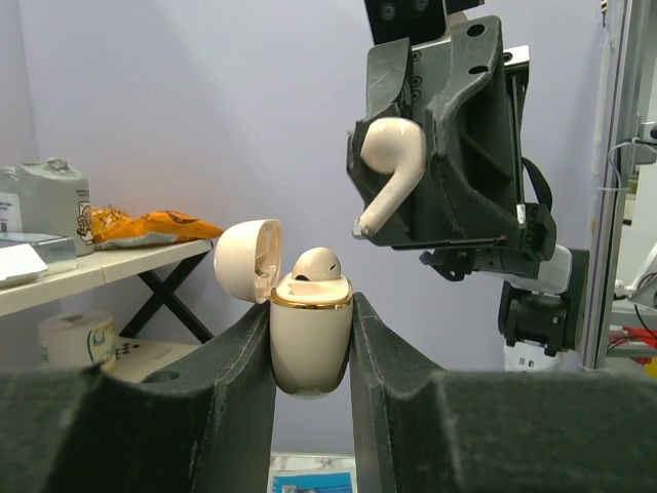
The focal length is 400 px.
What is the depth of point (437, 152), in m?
0.105
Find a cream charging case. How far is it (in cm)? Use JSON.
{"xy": [311, 312], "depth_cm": 10.3}
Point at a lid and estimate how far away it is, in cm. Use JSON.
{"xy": [249, 247], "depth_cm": 10.2}
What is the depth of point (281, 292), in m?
0.110
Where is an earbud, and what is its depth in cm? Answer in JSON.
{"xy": [393, 149], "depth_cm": 10.5}
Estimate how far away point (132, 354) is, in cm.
71.6
